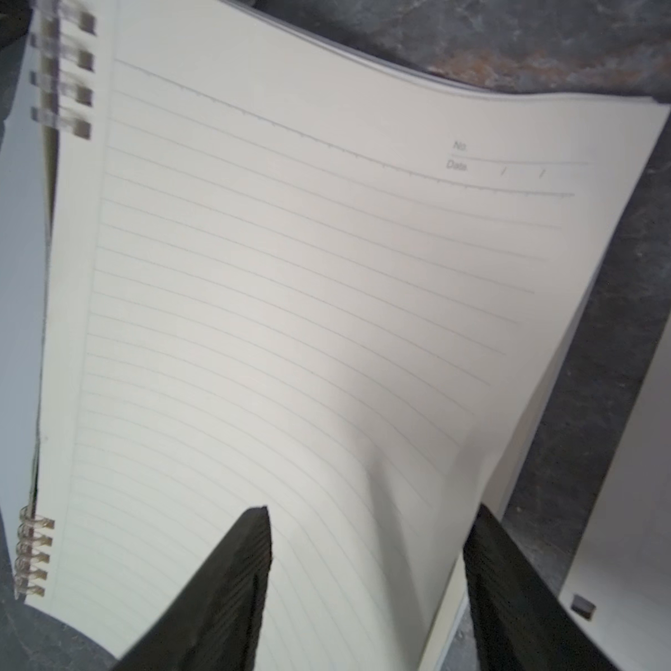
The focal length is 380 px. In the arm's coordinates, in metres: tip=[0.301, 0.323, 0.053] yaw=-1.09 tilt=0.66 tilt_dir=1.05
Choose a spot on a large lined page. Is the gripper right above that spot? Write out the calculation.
Large lined page: pixel (330, 236)
Where the gripper would land: (404, 497)
Offset right in the image ≈ -0.021 m
Offset up in the image ≈ 0.081 m
Image right, in the arm's axes = (cos(yaw), sin(yaw)) = (cos(-1.09), sin(-1.09)) = (0.462, -0.887)
Image up, in the arm's axes = (-sin(yaw), cos(yaw)) = (0.887, 0.462)
Move = offset right * image right + offset up * image up = -0.021 * (0.462, -0.887) + 0.081 * (0.887, 0.462) = (0.062, 0.056) m
New position = tip + move = (0.301, 0.323) + (0.062, 0.056) = (0.363, 0.379) m
Distance to move = sqrt(0.062^2 + 0.056^2) = 0.084 m
Lined up (within 0.02 m)? 0.084 >= 0.02, so no
